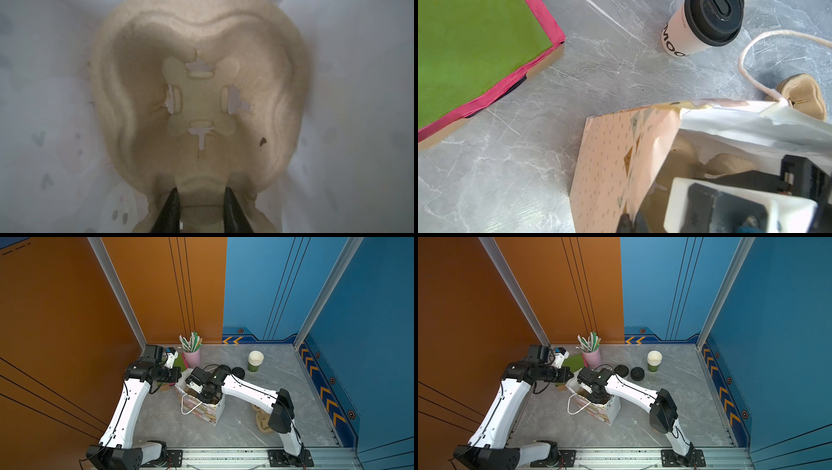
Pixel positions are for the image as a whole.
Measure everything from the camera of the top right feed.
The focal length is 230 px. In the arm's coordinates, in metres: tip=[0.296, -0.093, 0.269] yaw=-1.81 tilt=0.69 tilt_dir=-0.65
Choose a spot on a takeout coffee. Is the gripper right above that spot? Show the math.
Takeout coffee: pixel (699, 20)
Where the gripper would land: (592, 180)
Gap right in the picture: about 0.141 m
Gap up in the picture: about 0.172 m
Picture right, in the arm's axes = (cos(yaw), sin(yaw)) = (cos(-1.81), sin(-1.81)) = (-0.237, -0.972)
Picture up, in the arm's axes = (-sin(yaw), cos(yaw)) = (0.972, -0.237)
Move = gap right * picture right + gap up * picture up = 0.141 * (-0.237, -0.972) + 0.172 * (0.972, -0.237) = (0.134, -0.178) m
Target = tip + move = (0.296, -0.093) + (0.134, -0.178) = (0.430, -0.271) m
Distance to move = sqrt(0.134^2 + (-0.178)^2) = 0.223 m
Lined up (within 0.02 m)? 0.223 >= 0.02, so no
